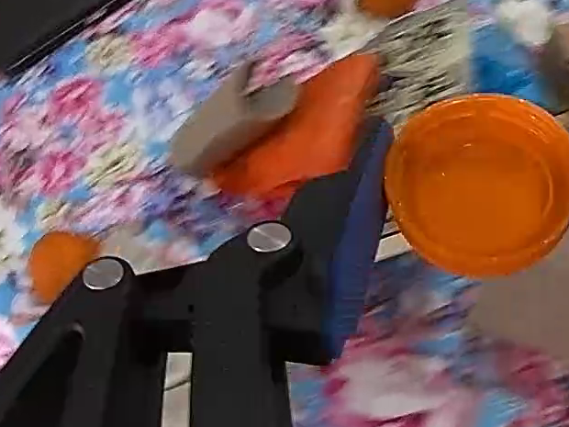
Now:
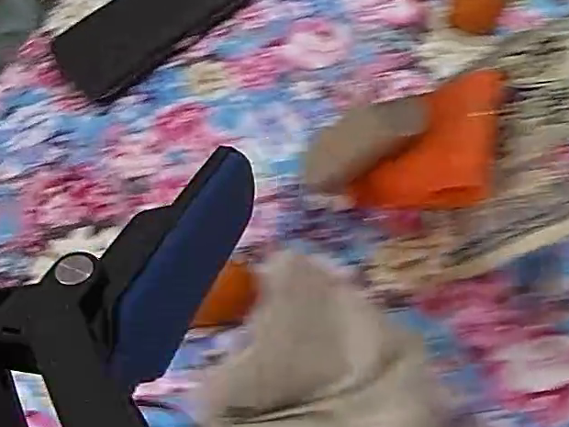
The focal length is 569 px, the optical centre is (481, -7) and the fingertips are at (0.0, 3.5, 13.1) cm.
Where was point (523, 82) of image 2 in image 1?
[401, 69]
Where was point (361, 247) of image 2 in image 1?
[220, 236]
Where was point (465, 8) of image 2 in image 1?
out of view
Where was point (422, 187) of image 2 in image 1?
[279, 176]
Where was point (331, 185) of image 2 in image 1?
[197, 168]
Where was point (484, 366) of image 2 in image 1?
[326, 383]
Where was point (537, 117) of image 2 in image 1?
[407, 108]
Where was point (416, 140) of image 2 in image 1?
[280, 126]
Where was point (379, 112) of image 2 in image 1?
[252, 95]
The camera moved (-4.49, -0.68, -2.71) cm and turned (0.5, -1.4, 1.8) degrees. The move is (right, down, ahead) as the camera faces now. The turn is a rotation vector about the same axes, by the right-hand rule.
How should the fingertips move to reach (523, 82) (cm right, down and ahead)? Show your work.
In image 1: (401, 69)
Lens distortion: small
With the camera's turn undone = (401, 69) rotated by (-0.5, 1.4, -1.8) degrees = (418, 76)
Shift in x = 418 - 523 = -105 px
Pixels from centre = 418 - 481 = -63 px
Depth = (focal length * move right - pixels from centre * move ahead) / shift = (569 * (-4.49) - (-63) * (-2.71)) / (-105) = (-2554.81 - 170.73) / (-105) = -2725.54 / (-105) = 26.0 cm
Right of the camera = (x - centre x) * depth / focal length = (523 - 481) * 26.0 / 569 = 1.9 cm
Down from the camera = (y - centre y) * depth / focal length = (82 - (-7)) * 26.0 / 569 = 4.1 cm
Offset = (right, down, depth) - fingertips = (1.9, 4.1, 26.0) - (0.0, 3.5, 13.1) = (1.9, 0.6, 12.9) cm
If I closed now, would that point be between the fingertips? no
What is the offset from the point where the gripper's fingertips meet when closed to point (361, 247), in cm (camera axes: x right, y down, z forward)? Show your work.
In image 1: (220, 236)
Lens distortion: too large to triangulate
Estimated depth ~ 22.7 cm
Right of the camera ~ -5.3 cm
Down from the camera ~ 11.1 cm
Offset = (right, down, depth) - fingertips = (-5.3, 11.1, 22.7) - (0.0, 3.5, 13.1) = (-5.3, 7.6, 9.6) cm
If I closed now, would that point be between the fingertips? no
